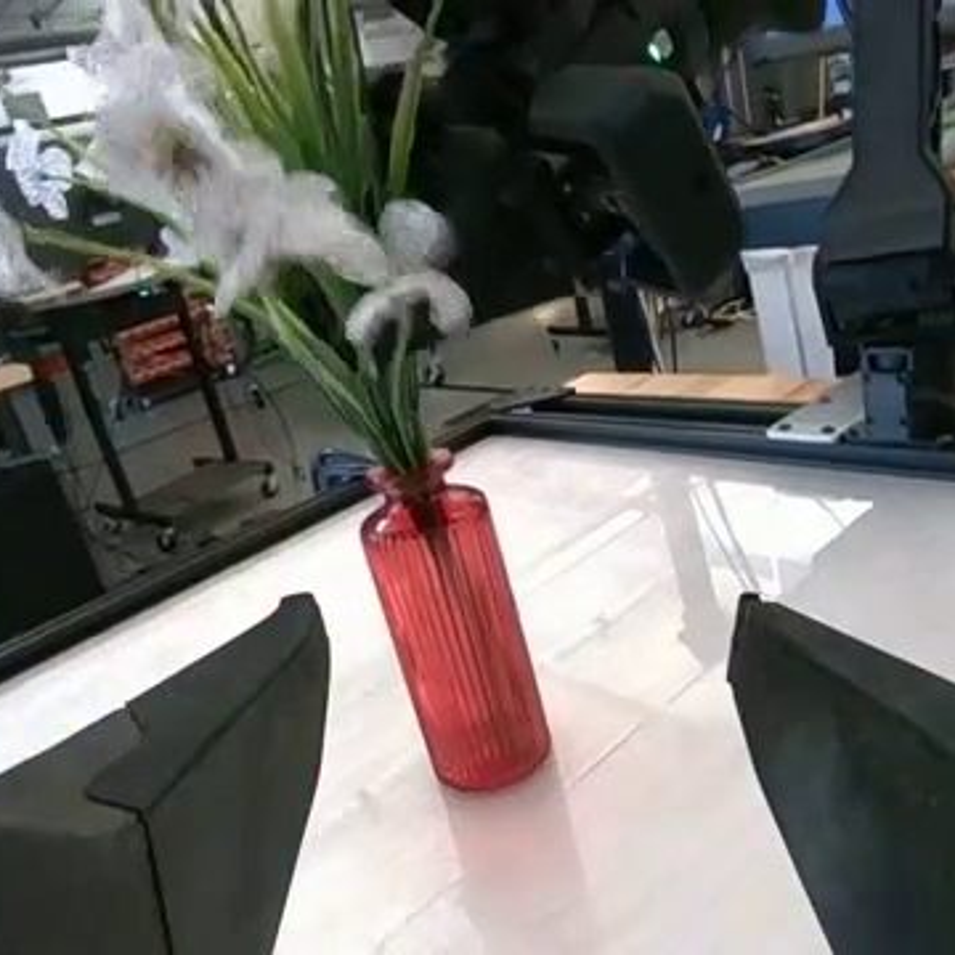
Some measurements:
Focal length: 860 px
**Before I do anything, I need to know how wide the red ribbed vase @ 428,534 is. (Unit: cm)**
5.0 cm.

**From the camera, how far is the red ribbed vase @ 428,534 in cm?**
31.7 cm.

